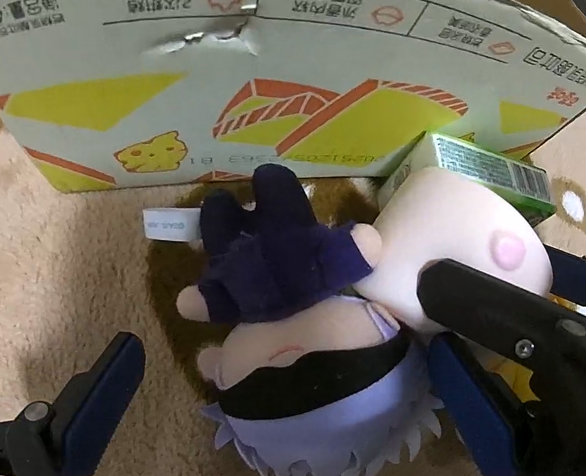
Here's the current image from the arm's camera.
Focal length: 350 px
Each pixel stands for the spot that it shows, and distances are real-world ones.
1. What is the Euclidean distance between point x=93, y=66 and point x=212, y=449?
roughly 5.4 in
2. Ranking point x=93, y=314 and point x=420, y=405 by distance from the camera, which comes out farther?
point x=93, y=314
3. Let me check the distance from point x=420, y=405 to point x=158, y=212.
roughly 4.5 in
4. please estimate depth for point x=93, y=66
roughly 2.9 in
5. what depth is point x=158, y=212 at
roughly 4.7 in
